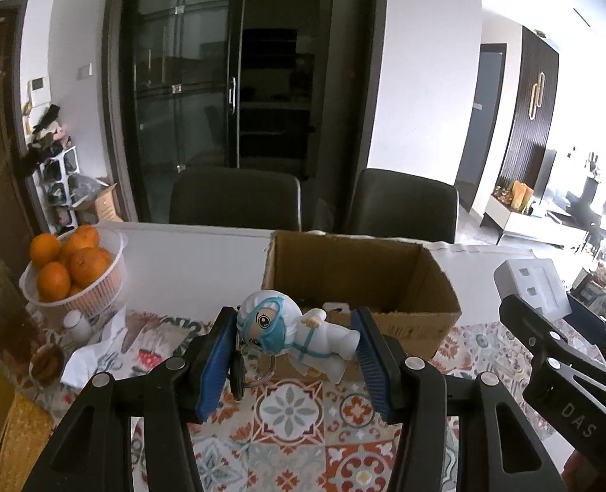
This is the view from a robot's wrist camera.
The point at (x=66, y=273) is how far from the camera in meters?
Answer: 0.32
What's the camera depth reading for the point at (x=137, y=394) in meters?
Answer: 0.06
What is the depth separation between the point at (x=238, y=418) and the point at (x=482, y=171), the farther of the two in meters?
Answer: 2.15
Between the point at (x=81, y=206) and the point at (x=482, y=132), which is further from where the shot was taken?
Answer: point at (x=482, y=132)
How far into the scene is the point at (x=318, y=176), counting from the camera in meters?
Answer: 1.69
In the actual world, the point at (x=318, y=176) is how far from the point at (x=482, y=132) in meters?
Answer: 2.55
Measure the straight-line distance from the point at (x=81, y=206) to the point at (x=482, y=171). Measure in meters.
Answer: 3.71
